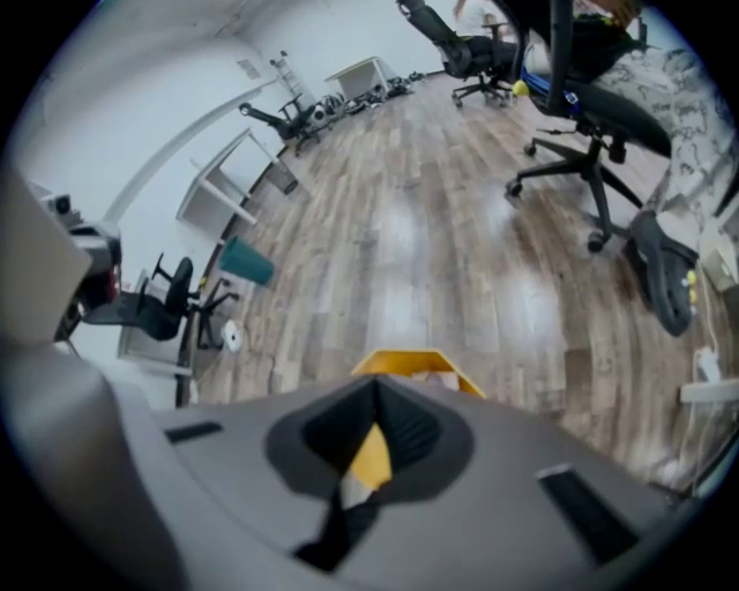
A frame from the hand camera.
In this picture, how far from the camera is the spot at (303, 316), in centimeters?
73.2

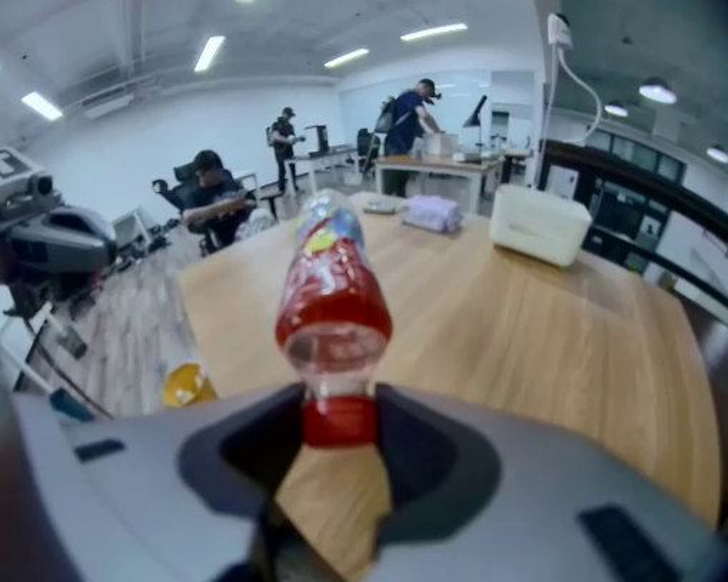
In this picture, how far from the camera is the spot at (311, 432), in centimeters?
9.2

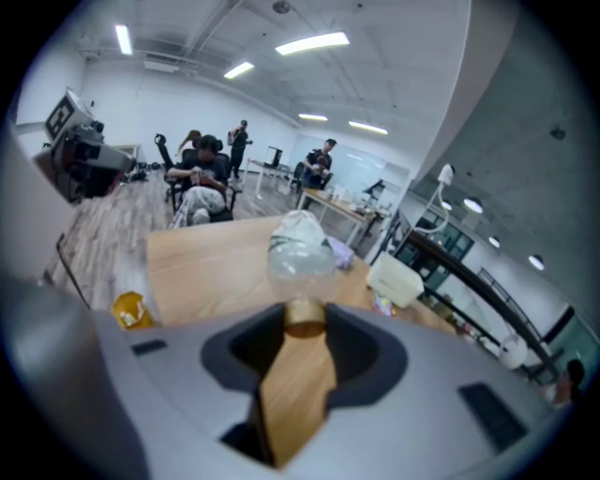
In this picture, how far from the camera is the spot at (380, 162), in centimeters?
423.3

